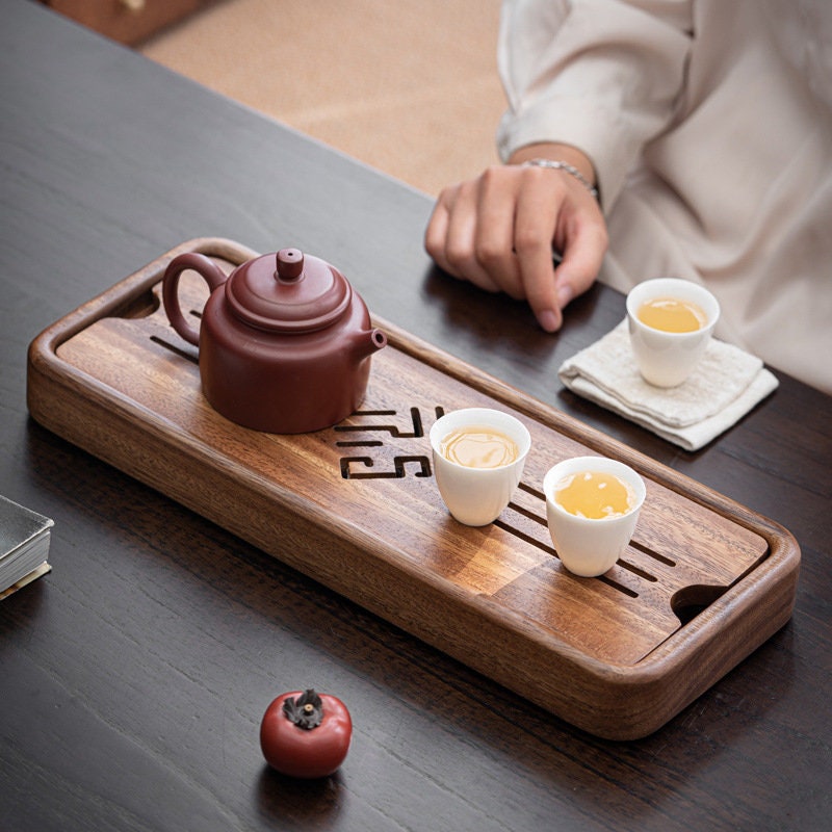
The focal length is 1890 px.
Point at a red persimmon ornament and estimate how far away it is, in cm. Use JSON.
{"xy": [306, 733], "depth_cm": 86.0}
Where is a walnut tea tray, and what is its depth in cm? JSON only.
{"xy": [408, 525], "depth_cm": 95.9}
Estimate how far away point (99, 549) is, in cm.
96.7
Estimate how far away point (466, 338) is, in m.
1.131
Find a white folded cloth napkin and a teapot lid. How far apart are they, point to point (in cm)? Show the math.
White folded cloth napkin: pixel (678, 404), depth ~ 108.1 cm
Teapot lid: pixel (288, 292), depth ~ 98.9 cm
Gap across the image ~ 22.4 cm
Depth gap = 108.1 - 98.9 = 9.2 cm
Straight-line distance = sqrt(gap across the image**2 + depth gap**2) = sqrt(22.4**2 + 9.2**2) = 24.2 cm
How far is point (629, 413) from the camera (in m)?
1.077
